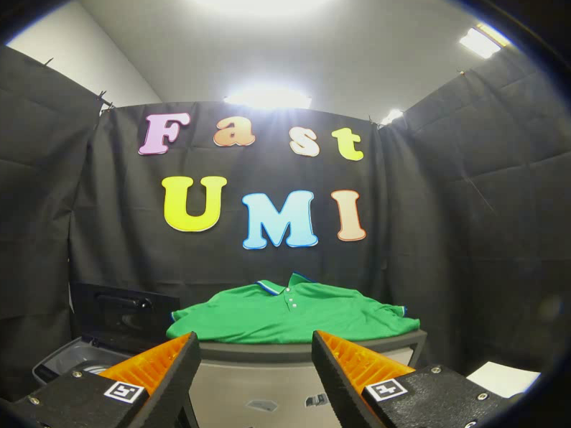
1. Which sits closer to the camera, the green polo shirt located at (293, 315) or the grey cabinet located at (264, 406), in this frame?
Going with the grey cabinet.
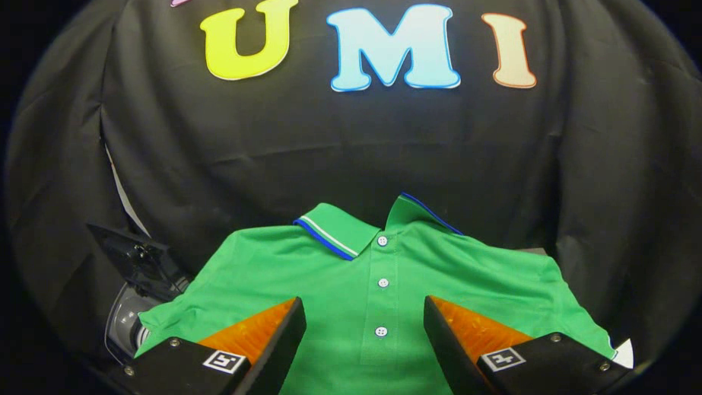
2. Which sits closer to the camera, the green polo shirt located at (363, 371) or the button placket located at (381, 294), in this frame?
Going with the green polo shirt.
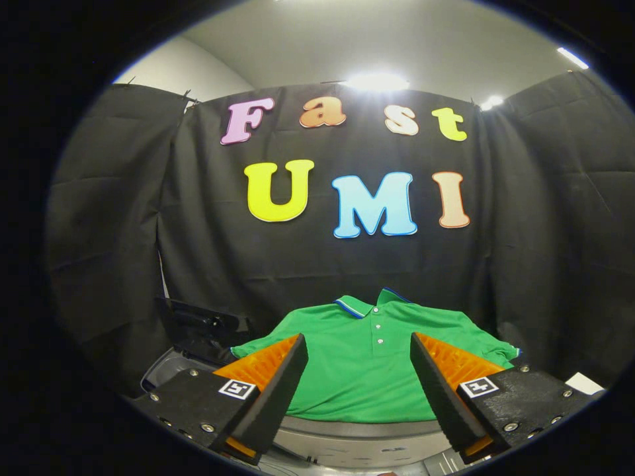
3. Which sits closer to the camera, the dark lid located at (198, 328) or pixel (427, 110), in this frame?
Going with the dark lid located at (198, 328).
